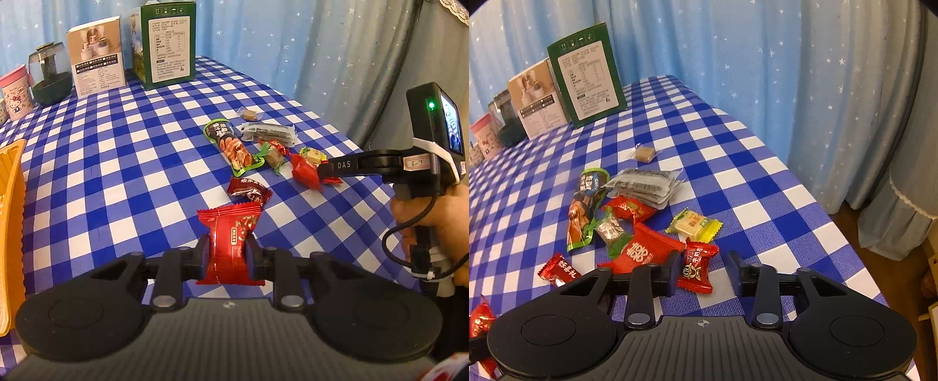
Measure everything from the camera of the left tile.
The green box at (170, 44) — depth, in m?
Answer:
around 0.401 meters
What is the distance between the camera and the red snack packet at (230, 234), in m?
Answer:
around 0.138 meters
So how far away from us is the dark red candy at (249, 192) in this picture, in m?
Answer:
around 0.248 meters
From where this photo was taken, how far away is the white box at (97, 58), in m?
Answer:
around 0.392 meters
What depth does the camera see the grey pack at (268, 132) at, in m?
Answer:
around 0.325 meters
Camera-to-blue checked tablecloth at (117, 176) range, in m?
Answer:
around 0.266 meters
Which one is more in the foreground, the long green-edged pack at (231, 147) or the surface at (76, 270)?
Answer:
the surface at (76, 270)
